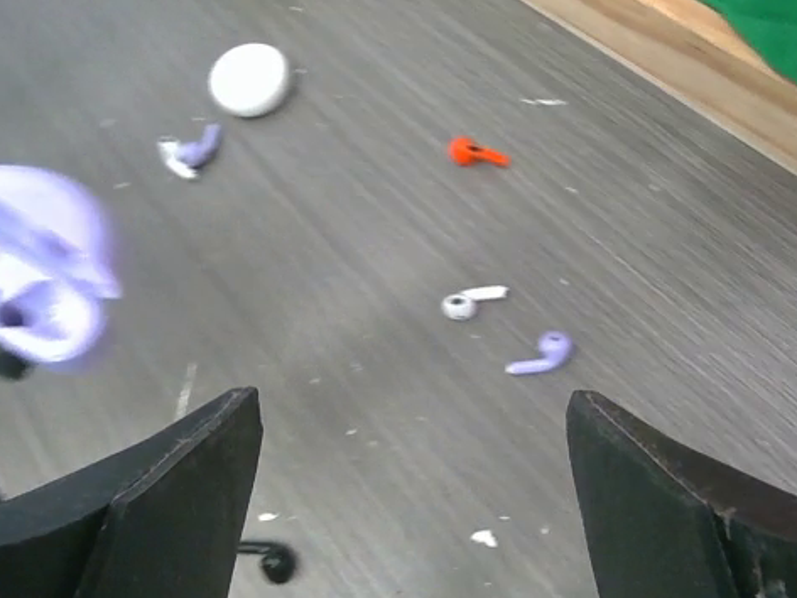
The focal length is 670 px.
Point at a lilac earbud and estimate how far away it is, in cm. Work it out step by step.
Location: (556, 347)
Opposite edges: (524, 374), (567, 336)
Apparent span = √((567 − 524)² + (374 − 336)²) = 57 px
Real span ≈ 2.7 cm
Depth = focal length × real span / apparent span = 670 × 2.7 / 57 = 31.7 cm
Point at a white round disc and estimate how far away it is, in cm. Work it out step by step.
Location: (252, 73)
Opposite edges: (208, 81), (289, 81)
Apparent span = 289 − 208 = 81 px
Real span ≈ 5.3 cm
Depth = focal length × real span / apparent span = 670 × 5.3 / 81 = 43.8 cm
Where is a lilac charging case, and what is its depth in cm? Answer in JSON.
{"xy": [22, 274], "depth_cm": 16.1}
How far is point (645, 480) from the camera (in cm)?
9.7
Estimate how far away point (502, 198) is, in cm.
36.1
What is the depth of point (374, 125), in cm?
39.7
